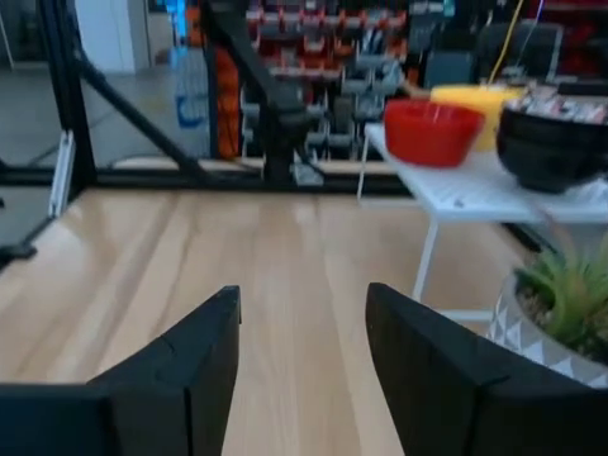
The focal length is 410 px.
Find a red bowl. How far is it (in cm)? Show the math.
Location: (431, 128)
Endpoints: (386, 126), (473, 142)
Size in the image = √((473 − 386)² + (142 − 126)²) = 88 px
True size ≈ 10.2 cm
Depth = focal length × true size / size in the image = 410 × 10.2 / 88 = 47.5 cm
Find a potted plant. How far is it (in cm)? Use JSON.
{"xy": [578, 318], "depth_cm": 25.1}
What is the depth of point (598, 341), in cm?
24.7
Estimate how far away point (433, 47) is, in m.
2.102
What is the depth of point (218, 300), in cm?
9.5
